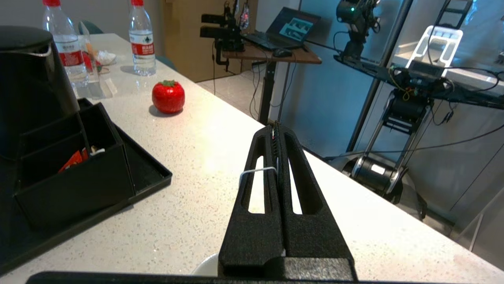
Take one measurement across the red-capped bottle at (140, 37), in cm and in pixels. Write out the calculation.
True span ≈ 6.8 cm
Endpoints: (129, 39), (152, 36)
Span in pixels = √((152 − 129)² + (39 − 36)²) = 23 px
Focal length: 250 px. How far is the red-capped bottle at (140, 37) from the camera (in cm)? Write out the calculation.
Depth = focal length × true span / span in pixels = 250 × 6.8 / 23 = 73.9 cm
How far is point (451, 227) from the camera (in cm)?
129.5
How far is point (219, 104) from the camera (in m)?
0.676
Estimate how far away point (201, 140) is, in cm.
53.7
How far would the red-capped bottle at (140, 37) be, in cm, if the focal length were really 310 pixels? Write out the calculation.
Depth = focal length × true span / span in pixels = 310 × 6.8 / 23 = 91.7 cm
